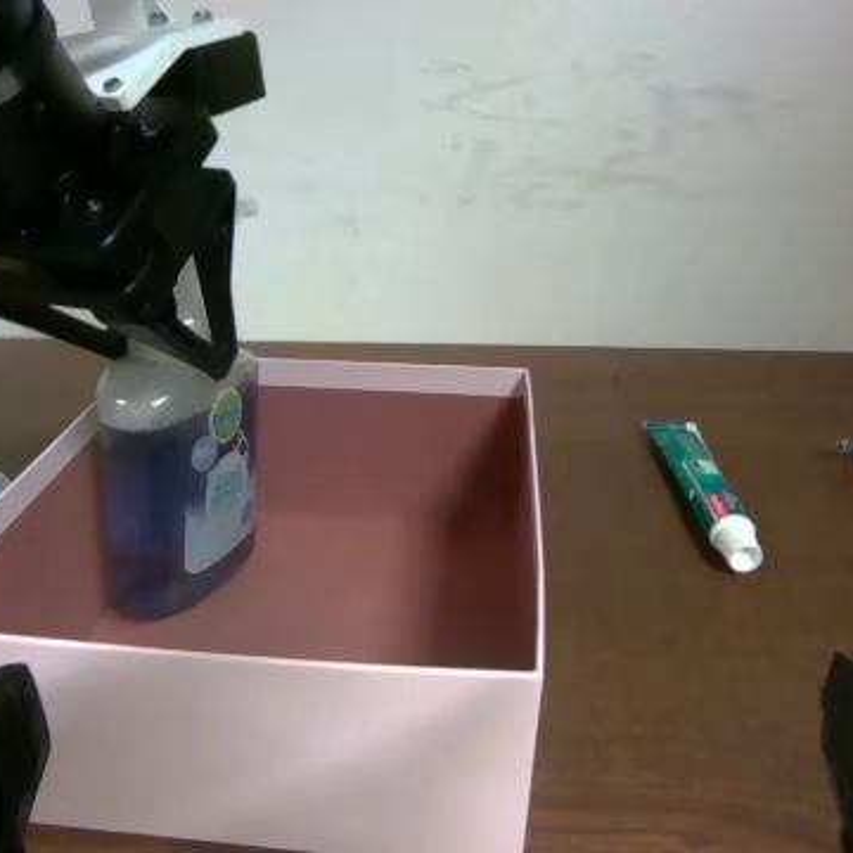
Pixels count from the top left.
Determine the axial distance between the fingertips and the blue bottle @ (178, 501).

It's 20.6 cm.

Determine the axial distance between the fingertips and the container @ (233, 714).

It's 9.3 cm.

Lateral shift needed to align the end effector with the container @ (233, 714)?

For the container @ (233, 714): 5.2 cm to the left.

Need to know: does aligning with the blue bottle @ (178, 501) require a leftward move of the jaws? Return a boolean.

true

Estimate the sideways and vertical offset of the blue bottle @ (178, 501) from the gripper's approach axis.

The sideways and vertical offset from the gripper's axis to the blue bottle @ (178, 501) is 9.9 cm to the left and 9.2 cm down.

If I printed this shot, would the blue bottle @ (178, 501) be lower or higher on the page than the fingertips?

In the shot, the blue bottle @ (178, 501) appears higher than the fingertips.

